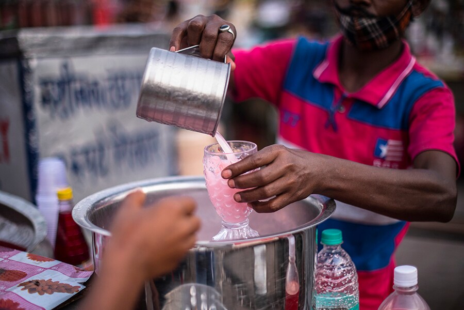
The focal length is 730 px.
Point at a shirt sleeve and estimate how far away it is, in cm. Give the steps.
Position in the image: (433, 124)
Opposite edges: (430, 149), (436, 89)
Size in pixels = √((436 − 430)² + (149 − 89)²) = 60 px
Physical size ≈ 11.2 cm
Distance from the camera = focal length × physical size / size in pixels = 730 × 11.2 / 60 = 136.3 cm
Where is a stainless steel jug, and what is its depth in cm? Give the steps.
Position in the image: (183, 90)
Opposite edges: (142, 80), (224, 99)
Size in pixels = √((224 − 142)² + (99 − 80)²) = 84 px
Physical size ≈ 12.3 cm
Distance from the camera = focal length × physical size / size in pixels = 730 × 12.3 / 84 = 106.9 cm
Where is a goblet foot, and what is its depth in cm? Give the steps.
Position in the image: (235, 231)
Opposite edges: (212, 237), (255, 230)
Size in pixels = √((255 − 212)² + (237 − 230)²) = 44 px
Physical size ≈ 7.0 cm
Distance from the camera = focal length × physical size / size in pixels = 730 × 7.0 / 44 = 116.1 cm
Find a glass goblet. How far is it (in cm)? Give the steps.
Position in the image: (226, 192)
Opposite edges: (218, 144), (234, 239)
Size in pixels = √((234 − 218)² + (239 − 144)²) = 96 px
Physical size ≈ 15.0 cm
Distance from the camera = focal length × physical size / size in pixels = 730 × 15.0 / 96 = 114.1 cm
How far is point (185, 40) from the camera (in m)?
1.267
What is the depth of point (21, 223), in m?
1.374
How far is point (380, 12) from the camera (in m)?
1.406
